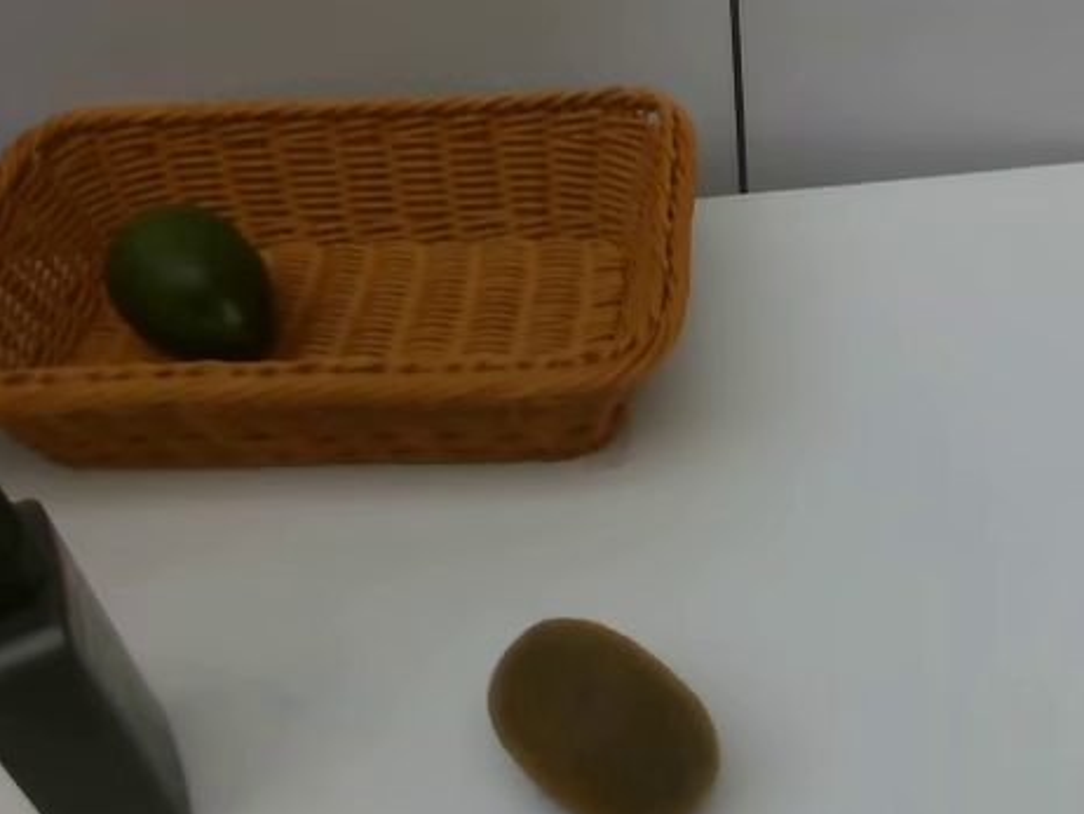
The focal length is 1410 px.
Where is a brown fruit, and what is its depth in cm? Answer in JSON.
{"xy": [601, 726], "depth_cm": 42.5}
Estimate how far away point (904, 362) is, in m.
0.598
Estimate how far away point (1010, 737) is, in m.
0.459
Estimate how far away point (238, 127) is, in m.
0.632
